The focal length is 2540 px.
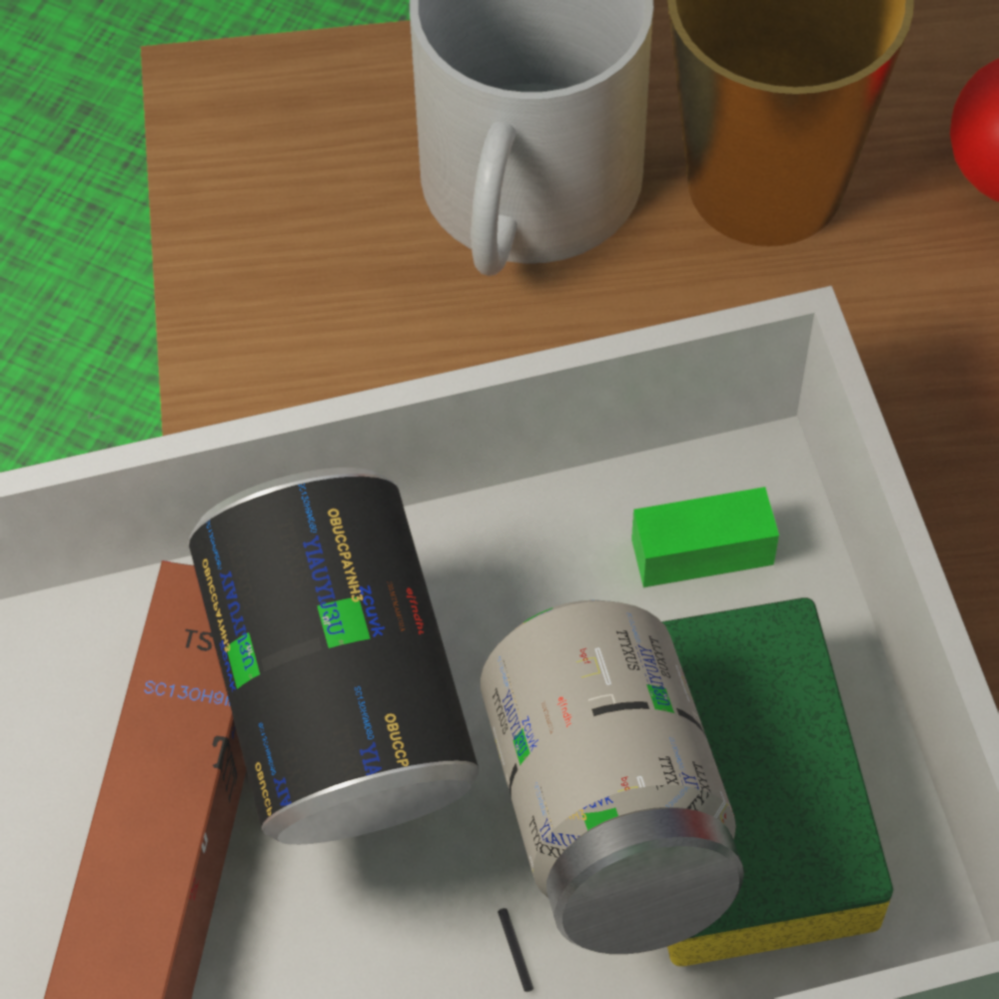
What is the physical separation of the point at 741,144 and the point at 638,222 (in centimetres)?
8.4

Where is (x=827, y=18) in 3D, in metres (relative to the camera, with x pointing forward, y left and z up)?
(0.995, -0.129, 0.189)

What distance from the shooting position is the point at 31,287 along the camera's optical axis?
1018 millimetres

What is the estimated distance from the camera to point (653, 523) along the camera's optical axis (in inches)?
36.66

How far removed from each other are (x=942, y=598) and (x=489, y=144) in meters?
0.238

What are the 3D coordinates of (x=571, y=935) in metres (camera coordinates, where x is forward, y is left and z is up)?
(0.796, -0.023, -0.137)

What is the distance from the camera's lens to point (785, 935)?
85.8 cm

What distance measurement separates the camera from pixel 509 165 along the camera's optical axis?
965 mm

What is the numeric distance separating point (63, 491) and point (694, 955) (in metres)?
0.272

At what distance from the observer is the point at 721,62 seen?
39.94 inches

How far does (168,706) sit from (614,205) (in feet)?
0.929

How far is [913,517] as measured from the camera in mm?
876

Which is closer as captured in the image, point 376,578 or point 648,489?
point 376,578

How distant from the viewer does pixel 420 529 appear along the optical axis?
95.8 centimetres

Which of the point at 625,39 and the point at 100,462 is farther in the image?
the point at 625,39

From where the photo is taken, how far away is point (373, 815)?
2.756 ft
